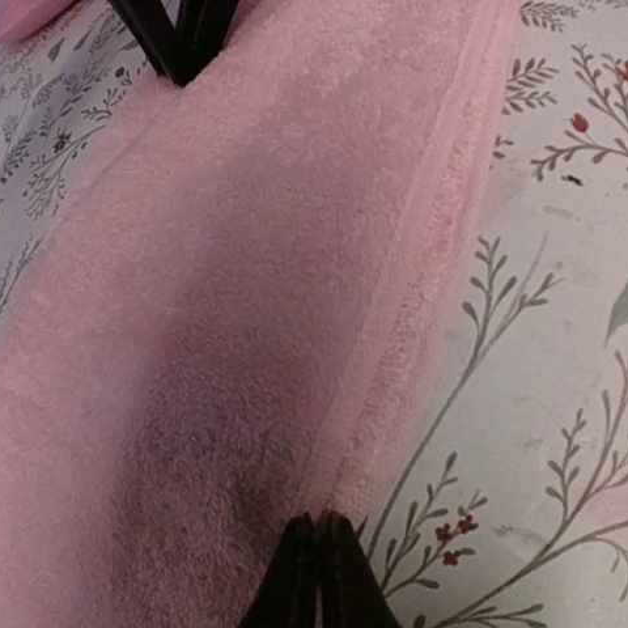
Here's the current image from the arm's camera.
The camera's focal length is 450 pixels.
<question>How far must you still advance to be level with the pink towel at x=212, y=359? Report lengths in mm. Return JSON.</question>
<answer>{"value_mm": 36}</answer>
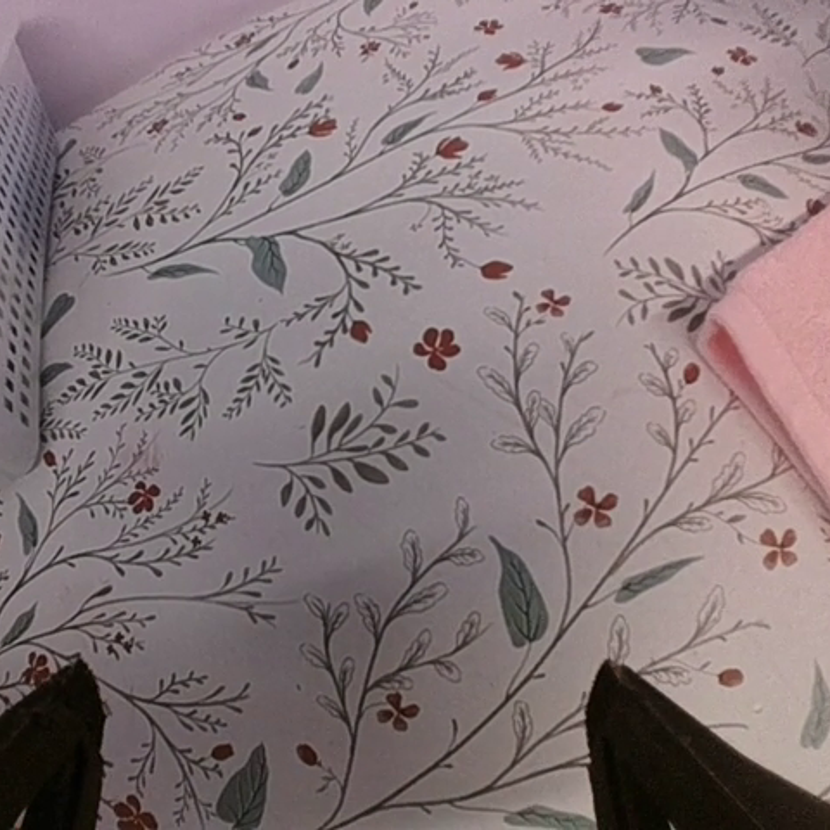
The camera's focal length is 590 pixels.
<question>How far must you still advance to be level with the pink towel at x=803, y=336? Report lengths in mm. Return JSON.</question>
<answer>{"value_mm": 85}</answer>
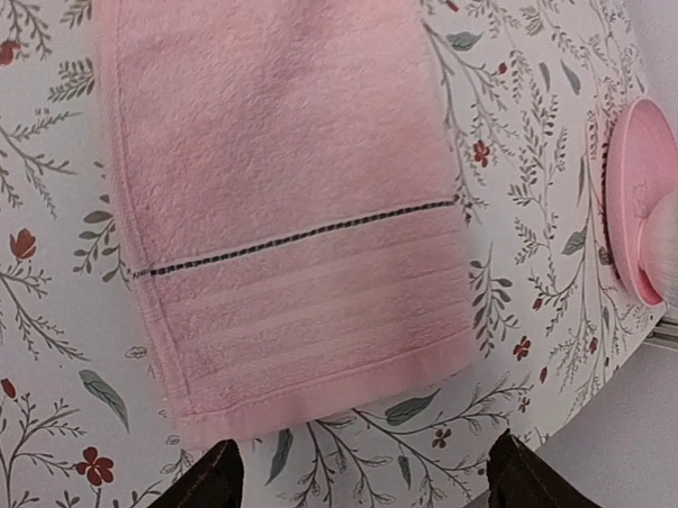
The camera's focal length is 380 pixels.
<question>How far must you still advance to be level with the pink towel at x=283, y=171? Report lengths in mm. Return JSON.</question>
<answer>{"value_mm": 93}</answer>
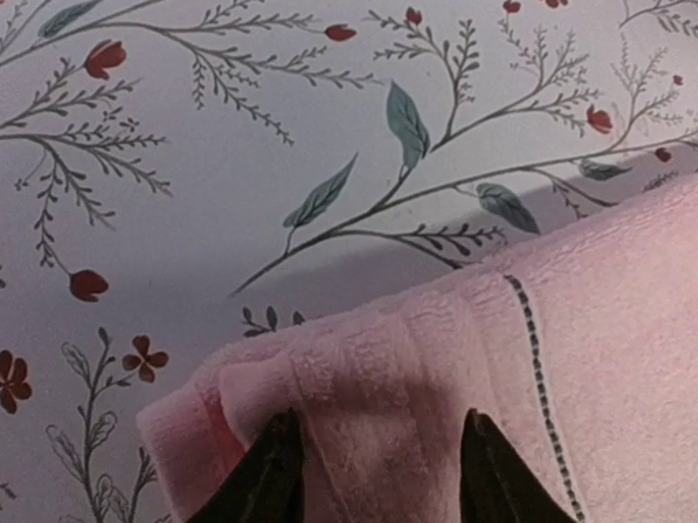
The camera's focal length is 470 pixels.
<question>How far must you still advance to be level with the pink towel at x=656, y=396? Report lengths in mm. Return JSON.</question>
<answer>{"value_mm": 11}</answer>
